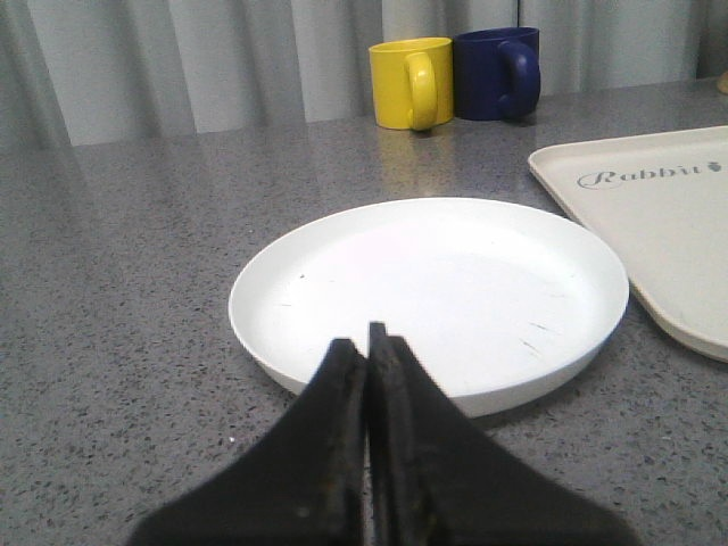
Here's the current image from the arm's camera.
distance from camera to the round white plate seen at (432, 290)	28.9 centimetres.
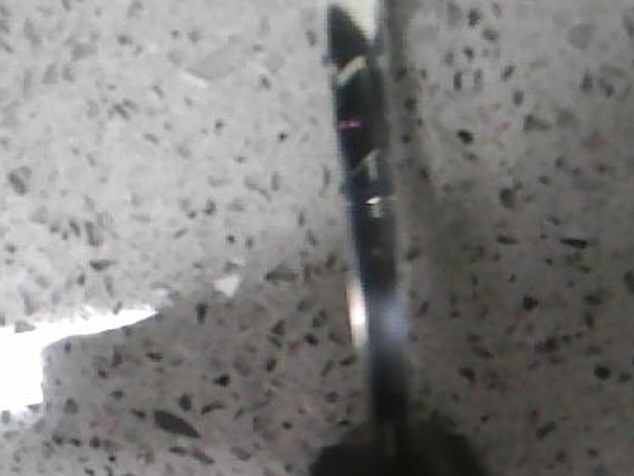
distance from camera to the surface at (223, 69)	11.3 centimetres.
